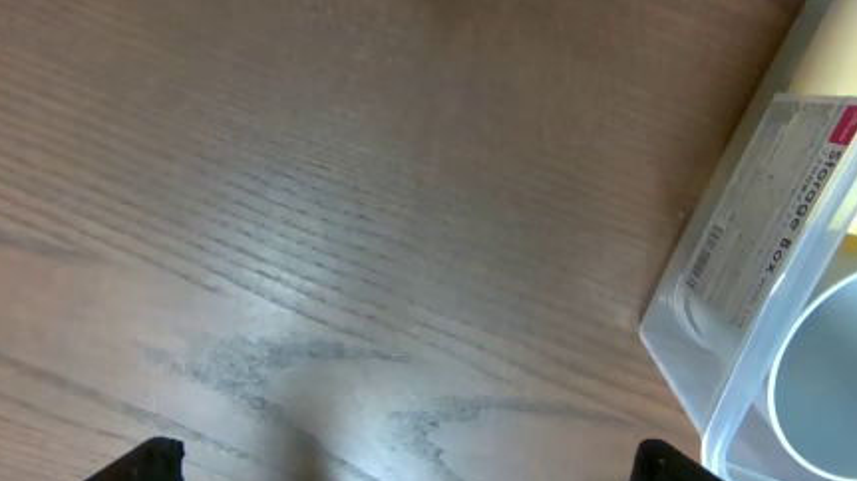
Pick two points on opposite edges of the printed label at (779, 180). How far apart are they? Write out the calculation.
Physical size: about 7.8 cm
Edges: (712, 308), (824, 97)
Apparent size = sqrt((824 - 712)^2 + (308 - 97)^2) = 239 px
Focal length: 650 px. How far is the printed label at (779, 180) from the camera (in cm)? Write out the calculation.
Depth = focal length * physical size / apparent size = 650 * 7.8 / 239 = 21.2 cm
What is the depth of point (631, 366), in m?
0.294
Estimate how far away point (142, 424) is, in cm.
30.3
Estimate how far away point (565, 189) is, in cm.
27.1
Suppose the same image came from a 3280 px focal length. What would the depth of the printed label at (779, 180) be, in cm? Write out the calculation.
Depth = focal length * physical size / apparent size = 3280 * 7.8 / 239 = 107.0 cm
